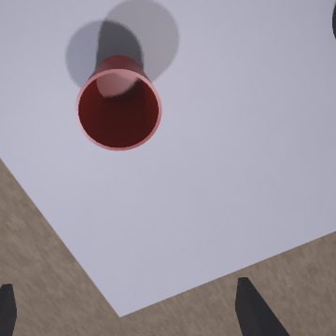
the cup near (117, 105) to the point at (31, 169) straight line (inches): 5.2
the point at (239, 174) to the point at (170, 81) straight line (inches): 5.7
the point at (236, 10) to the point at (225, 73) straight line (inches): 2.5
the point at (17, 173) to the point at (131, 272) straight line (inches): 8.0
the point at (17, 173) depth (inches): 20.3
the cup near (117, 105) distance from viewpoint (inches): 18.8
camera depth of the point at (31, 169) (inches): 20.3
